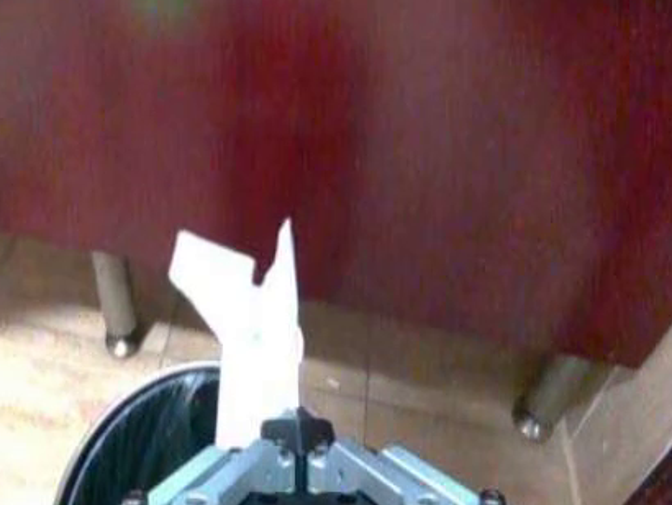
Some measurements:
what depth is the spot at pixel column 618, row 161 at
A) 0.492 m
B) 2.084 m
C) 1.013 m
A
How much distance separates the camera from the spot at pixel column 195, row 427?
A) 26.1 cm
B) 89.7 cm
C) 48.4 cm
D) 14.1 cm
C
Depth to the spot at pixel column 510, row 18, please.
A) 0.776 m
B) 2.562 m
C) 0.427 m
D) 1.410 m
C
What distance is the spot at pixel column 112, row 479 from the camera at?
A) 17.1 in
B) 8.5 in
A
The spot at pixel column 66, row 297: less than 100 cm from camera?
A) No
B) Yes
B
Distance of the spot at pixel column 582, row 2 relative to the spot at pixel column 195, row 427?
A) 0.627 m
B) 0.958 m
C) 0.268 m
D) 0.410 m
D
